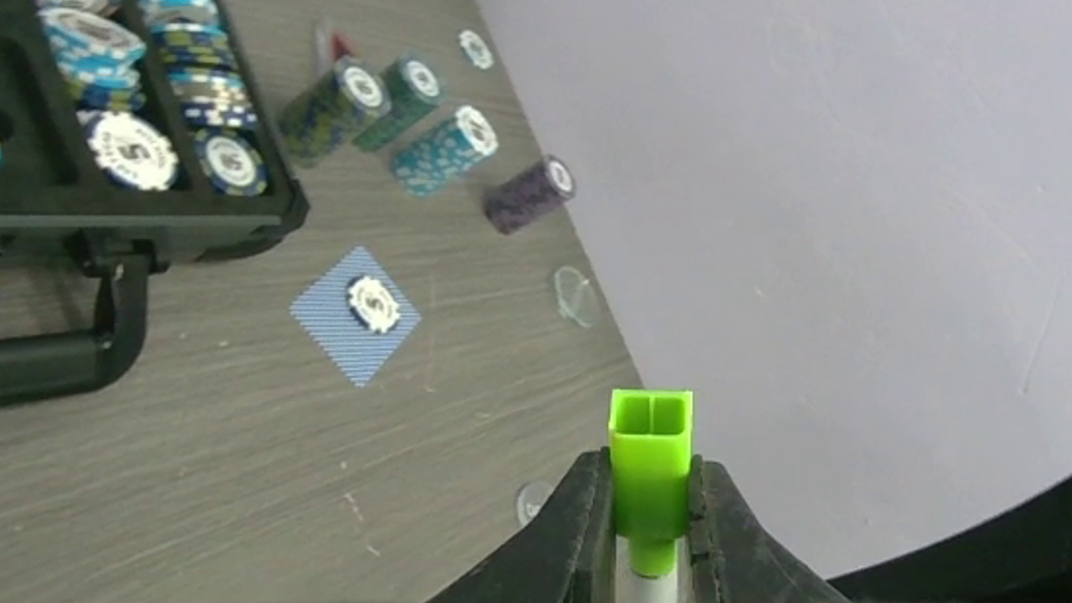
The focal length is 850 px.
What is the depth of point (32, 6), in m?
0.36
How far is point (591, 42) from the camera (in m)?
0.81
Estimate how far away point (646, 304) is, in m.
0.83
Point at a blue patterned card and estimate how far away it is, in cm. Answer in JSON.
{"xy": [339, 331], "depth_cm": 51.1}
